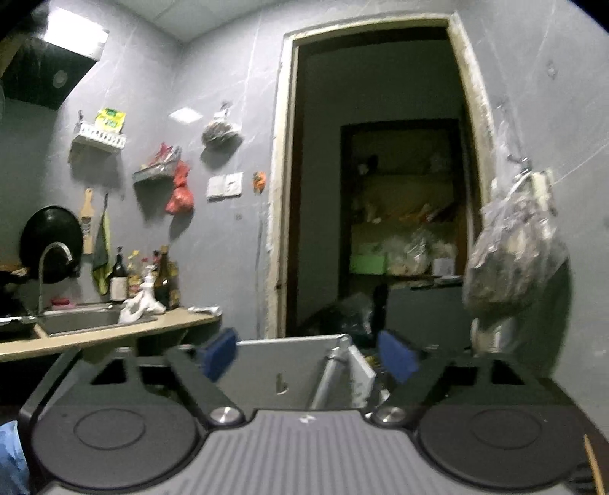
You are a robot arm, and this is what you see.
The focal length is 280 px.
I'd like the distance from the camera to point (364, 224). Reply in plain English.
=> Point (364, 224) appears at a camera distance of 212.7 centimeters.
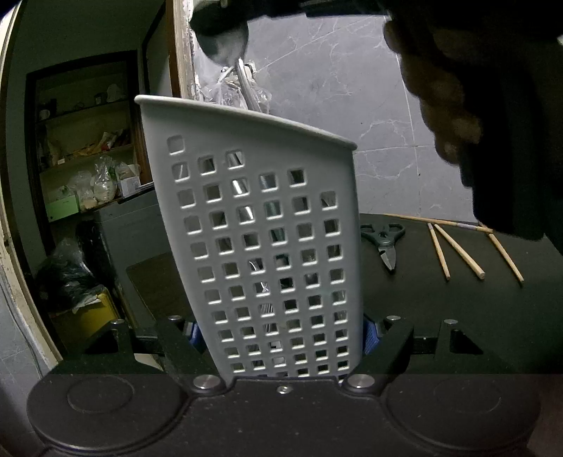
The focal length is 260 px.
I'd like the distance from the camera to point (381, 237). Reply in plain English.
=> Point (381, 237) appears at a camera distance of 39.0 centimeters.
